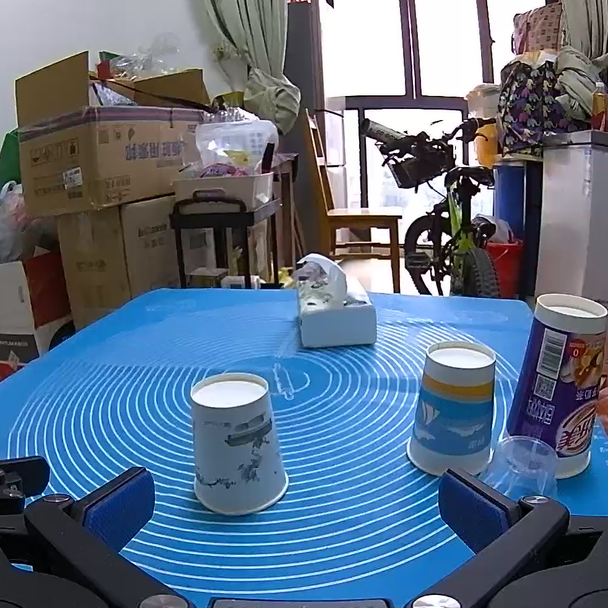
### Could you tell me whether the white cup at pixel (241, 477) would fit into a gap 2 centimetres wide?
No.

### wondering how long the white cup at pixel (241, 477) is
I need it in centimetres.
8.9 centimetres.

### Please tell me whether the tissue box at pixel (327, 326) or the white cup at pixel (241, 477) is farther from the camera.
The tissue box.

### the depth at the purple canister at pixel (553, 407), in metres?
0.274 metres.

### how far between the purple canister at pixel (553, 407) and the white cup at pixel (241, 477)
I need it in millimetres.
206 millimetres.

